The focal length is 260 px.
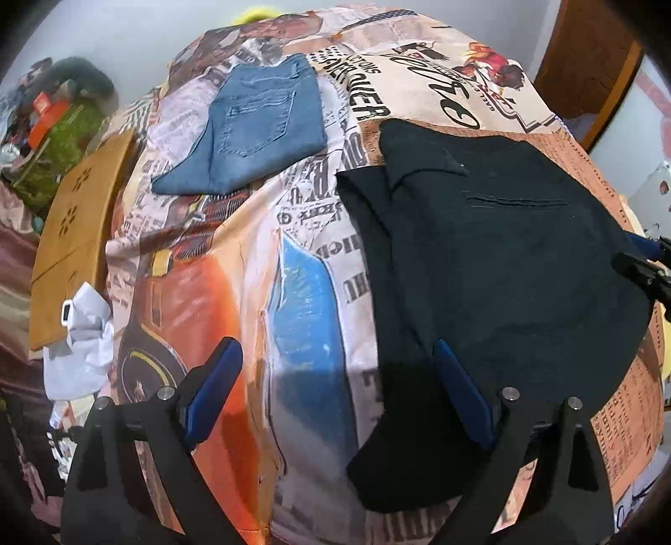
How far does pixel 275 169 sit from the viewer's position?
0.909ft

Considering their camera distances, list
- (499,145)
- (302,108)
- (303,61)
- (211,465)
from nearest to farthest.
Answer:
1. (211,465)
2. (499,145)
3. (302,108)
4. (303,61)

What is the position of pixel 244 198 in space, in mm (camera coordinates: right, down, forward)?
(-113, -87, 293)

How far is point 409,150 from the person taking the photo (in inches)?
6.22

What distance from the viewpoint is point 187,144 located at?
33.1 centimetres

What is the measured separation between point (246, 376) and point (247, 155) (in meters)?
0.26

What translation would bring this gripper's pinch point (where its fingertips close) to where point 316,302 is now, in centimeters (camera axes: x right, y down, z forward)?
(-1.2, -1.4, 3.1)

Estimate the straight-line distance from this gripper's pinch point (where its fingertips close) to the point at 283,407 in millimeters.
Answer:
54

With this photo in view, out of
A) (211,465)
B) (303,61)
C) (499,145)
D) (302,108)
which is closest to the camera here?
(211,465)

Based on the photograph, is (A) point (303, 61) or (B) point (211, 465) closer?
(B) point (211, 465)

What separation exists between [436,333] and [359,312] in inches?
1.85

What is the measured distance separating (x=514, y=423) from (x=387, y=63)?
1.453ft

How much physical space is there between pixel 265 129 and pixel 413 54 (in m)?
0.38

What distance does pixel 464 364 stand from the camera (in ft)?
0.28

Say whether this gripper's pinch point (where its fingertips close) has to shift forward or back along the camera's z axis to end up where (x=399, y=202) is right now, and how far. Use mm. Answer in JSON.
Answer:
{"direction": "forward", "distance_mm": 21}

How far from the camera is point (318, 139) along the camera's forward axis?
253 millimetres

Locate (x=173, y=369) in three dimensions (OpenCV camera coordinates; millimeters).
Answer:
(-144, 88, 183)

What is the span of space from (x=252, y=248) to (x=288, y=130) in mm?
175

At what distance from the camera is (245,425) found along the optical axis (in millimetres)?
138

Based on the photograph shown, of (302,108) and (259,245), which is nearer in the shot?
(259,245)

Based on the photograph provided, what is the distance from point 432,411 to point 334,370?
5.8cm

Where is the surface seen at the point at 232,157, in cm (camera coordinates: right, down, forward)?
(-13.7, -14.7, 29.7)

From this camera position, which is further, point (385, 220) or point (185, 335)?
point (185, 335)

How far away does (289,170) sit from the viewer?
26.6cm

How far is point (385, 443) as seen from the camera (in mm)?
99

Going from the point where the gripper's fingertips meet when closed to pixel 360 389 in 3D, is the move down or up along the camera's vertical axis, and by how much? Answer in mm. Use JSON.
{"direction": "down", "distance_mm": 27}

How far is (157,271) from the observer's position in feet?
0.75
